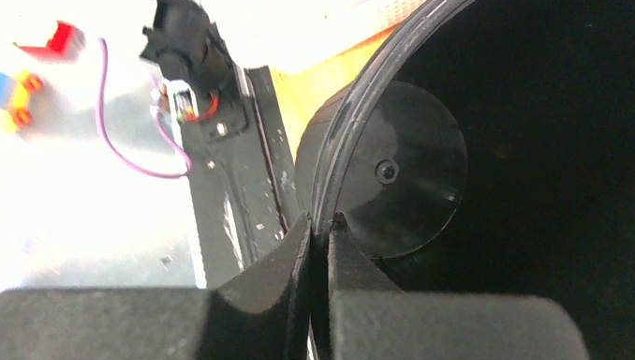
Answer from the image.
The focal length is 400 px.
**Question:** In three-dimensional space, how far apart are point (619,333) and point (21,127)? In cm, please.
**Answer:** 87cm

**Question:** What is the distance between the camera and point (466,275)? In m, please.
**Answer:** 0.22m

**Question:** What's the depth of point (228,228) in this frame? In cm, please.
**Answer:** 53cm

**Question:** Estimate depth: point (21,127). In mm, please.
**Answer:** 729mm

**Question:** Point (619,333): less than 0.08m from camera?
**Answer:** Nope

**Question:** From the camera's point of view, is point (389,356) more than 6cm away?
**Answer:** Nope

